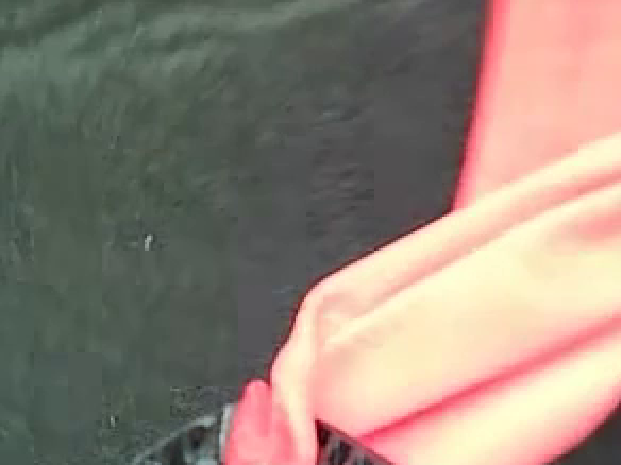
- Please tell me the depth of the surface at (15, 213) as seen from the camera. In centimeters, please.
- 22.4cm.
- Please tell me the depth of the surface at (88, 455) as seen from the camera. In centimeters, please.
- 23.8cm.
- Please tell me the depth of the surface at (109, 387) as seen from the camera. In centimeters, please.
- 23.3cm.
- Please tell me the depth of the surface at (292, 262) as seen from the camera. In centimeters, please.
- 22.3cm.
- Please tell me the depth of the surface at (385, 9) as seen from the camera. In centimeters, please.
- 20.9cm.
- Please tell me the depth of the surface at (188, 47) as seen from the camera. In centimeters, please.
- 21.3cm.
